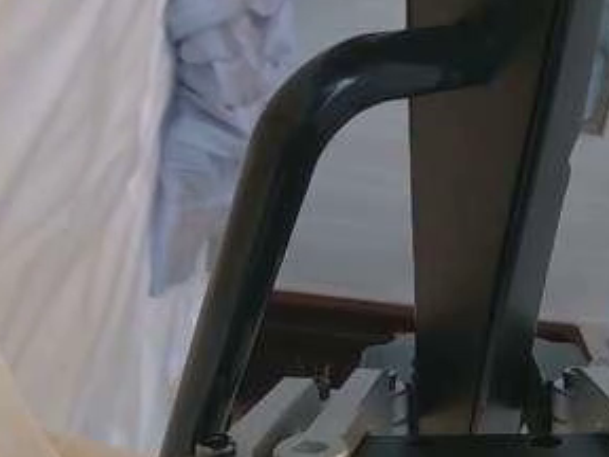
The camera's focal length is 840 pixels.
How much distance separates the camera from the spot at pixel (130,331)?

around 35.1 inches

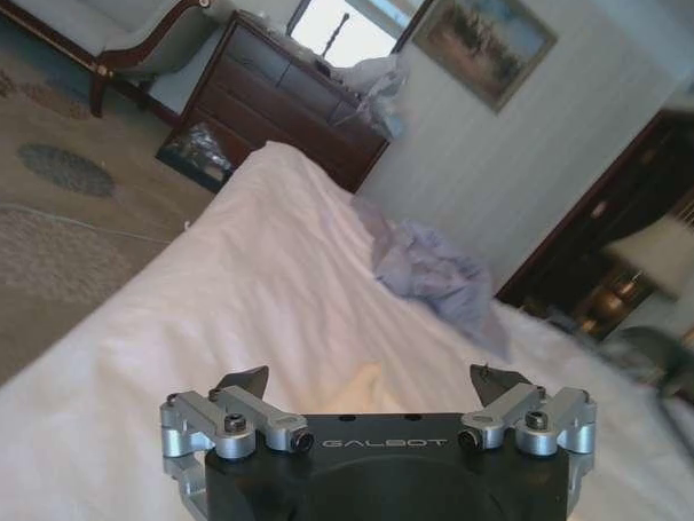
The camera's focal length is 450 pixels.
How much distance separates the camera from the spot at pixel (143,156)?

around 94.8 inches

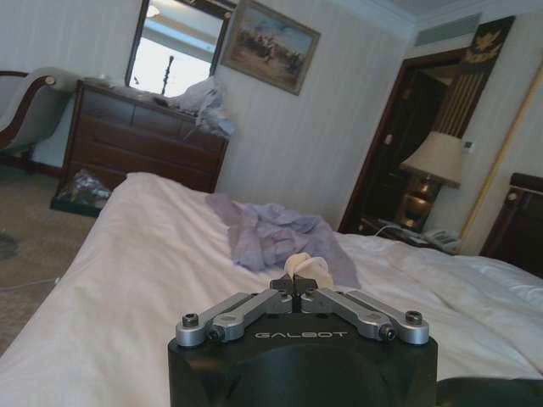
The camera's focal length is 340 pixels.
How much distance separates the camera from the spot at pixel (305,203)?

around 144.1 inches

